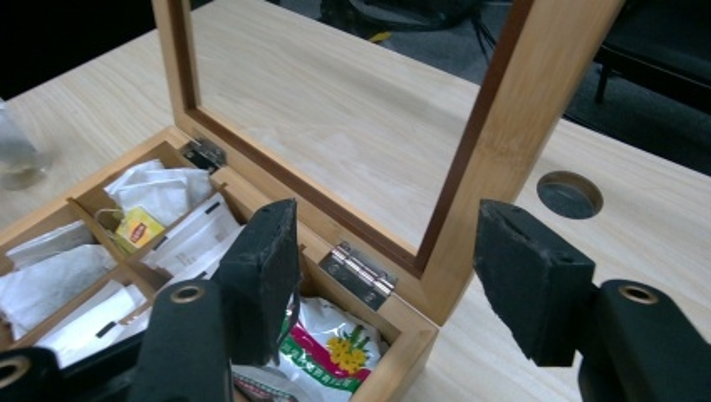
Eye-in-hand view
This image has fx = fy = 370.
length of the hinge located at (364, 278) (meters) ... 0.04
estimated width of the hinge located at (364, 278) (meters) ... 0.02
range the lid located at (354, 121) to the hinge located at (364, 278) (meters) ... 0.22
